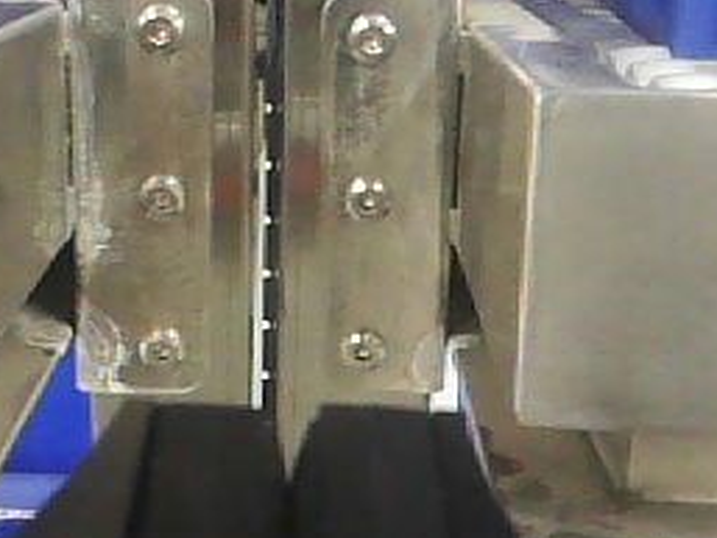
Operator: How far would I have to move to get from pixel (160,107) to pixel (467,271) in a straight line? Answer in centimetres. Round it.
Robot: 10
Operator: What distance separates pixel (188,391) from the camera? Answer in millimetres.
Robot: 413
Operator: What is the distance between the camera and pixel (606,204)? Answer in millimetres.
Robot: 260
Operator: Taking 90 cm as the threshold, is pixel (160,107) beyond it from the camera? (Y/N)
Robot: N
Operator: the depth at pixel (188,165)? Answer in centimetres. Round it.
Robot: 38
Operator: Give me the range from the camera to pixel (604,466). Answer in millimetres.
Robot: 318
